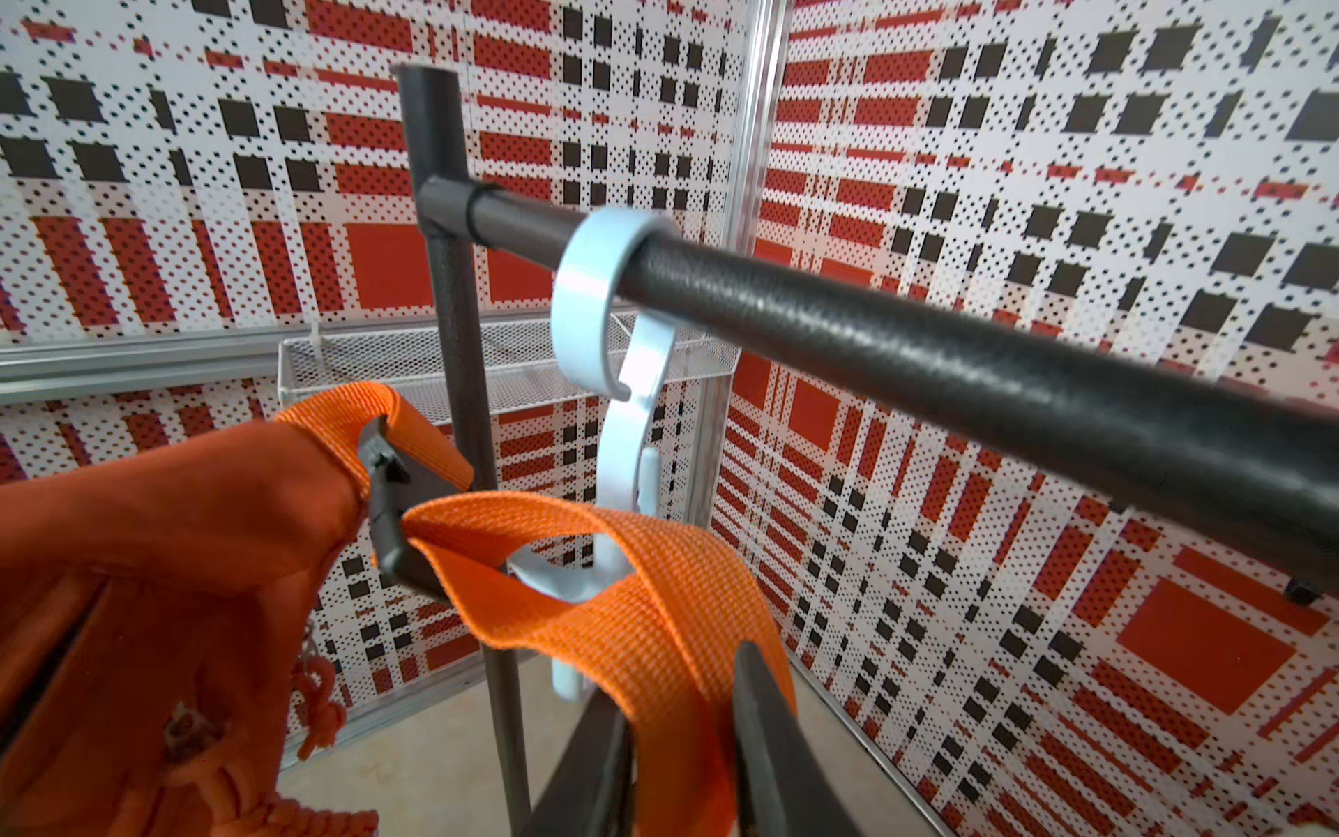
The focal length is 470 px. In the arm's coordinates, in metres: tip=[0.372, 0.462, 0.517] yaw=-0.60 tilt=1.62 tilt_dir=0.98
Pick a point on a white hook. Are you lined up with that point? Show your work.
White hook: pixel (611, 234)
Spot straight below the gripper: (676, 679)
Error right in the image ≈ -0.024 m
Error up in the image ≈ 0.044 m
Image right, in the arm's axes = (cos(yaw), sin(yaw)) = (cos(-0.60), sin(-0.60)) = (0.825, -0.565)
Image up, in the arm's axes = (-sin(yaw), cos(yaw)) = (0.565, 0.825)
Move = error right * image right + error up * image up = -0.024 * (0.825, -0.565) + 0.044 * (0.565, 0.825) = (0.005, 0.050) m
Target = tip + move = (0.372, 0.462) + (0.005, 0.050) = (0.377, 0.512) m
Length of the move = sqrt(0.005^2 + 0.050^2) = 0.050 m
Lined up (within 0.02 m)? 0.050 >= 0.02, so no
